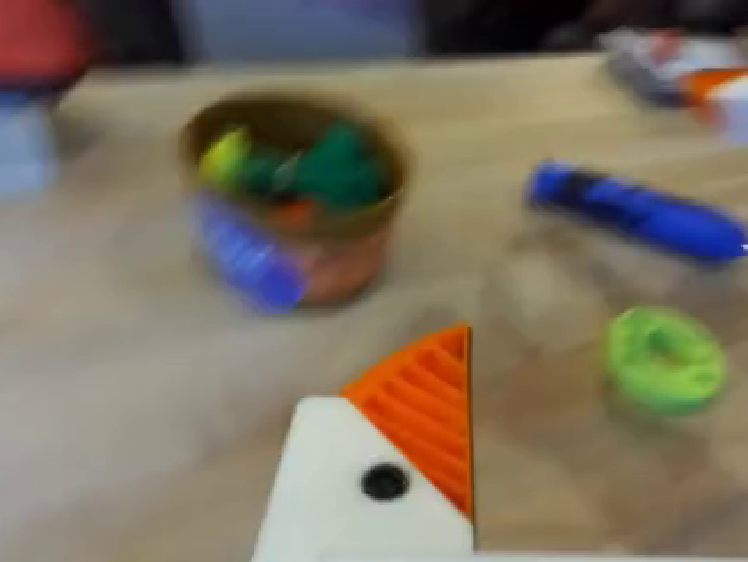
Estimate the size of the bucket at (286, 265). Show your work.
Real size ≈ 15.1 cm
Edges: (294, 95), (294, 306)
Size in the image = 306 - 95 = 211 px
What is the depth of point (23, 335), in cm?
37.8
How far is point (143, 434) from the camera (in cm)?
35.8
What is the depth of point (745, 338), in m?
0.548
